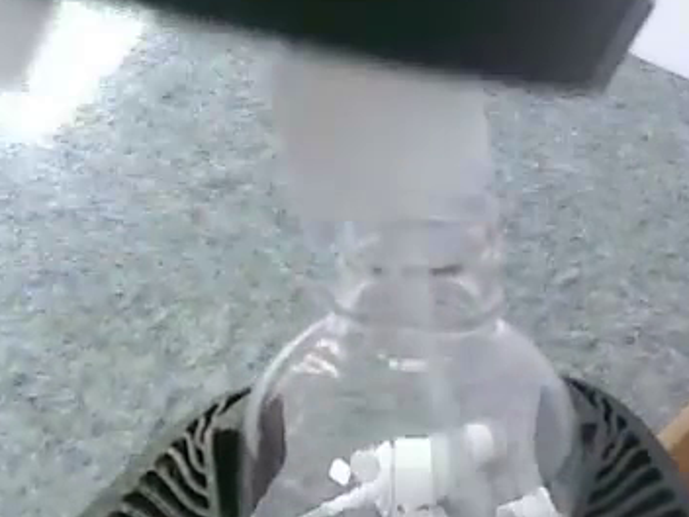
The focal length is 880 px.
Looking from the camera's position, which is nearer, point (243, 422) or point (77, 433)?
point (243, 422)

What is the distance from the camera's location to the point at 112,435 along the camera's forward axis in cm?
28.8

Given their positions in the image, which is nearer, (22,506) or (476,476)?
(476,476)

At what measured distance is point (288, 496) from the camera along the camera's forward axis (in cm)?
11.3

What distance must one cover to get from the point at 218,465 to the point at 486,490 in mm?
33

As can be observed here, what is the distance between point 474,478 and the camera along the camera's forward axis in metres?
0.11

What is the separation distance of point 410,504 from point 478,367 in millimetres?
19

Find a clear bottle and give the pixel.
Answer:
(402, 396)

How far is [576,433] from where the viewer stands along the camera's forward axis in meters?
0.11

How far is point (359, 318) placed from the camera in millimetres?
115

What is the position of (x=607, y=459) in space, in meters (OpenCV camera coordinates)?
(0.032, 0.024, 0.105)

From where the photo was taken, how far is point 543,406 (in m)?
0.11

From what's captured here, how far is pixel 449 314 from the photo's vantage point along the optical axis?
0.11 meters

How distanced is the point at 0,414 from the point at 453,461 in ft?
0.73

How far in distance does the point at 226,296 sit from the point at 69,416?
0.217ft

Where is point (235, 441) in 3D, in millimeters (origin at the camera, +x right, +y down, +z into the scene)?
(-14, 23, 115)

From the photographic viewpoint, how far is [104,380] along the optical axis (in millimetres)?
304
